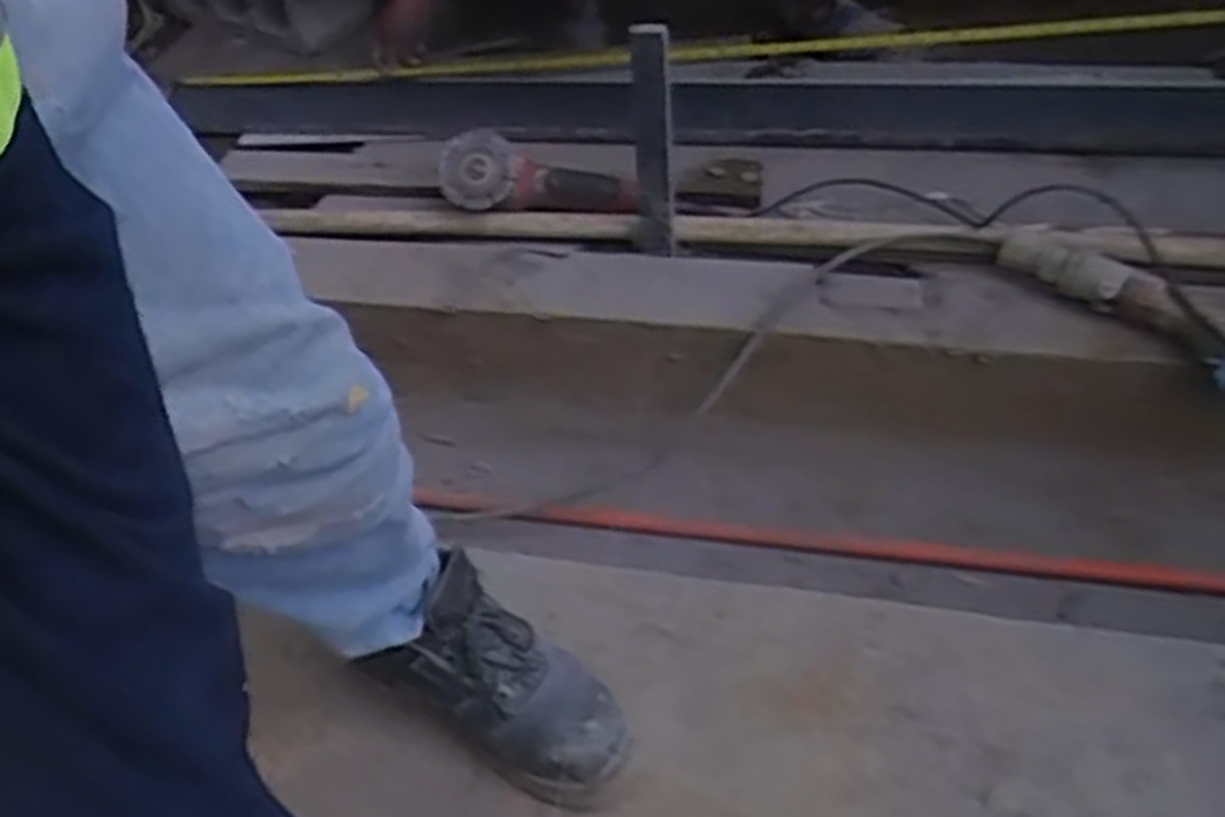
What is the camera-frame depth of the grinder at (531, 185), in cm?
132.7
